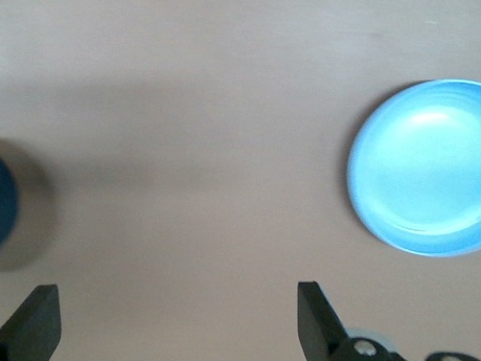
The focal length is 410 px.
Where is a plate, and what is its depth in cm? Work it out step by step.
Location: (443, 161)
Edges: (442, 80), (442, 255)
Size in the image = 255 - 80 = 175 px
True size ~ 19.5 cm
Depth = focal length * true size / size in the image = 410 * 19.5 / 175 = 45.7 cm
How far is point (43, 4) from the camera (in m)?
0.445
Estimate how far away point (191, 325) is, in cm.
50.9
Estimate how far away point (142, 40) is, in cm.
44.6
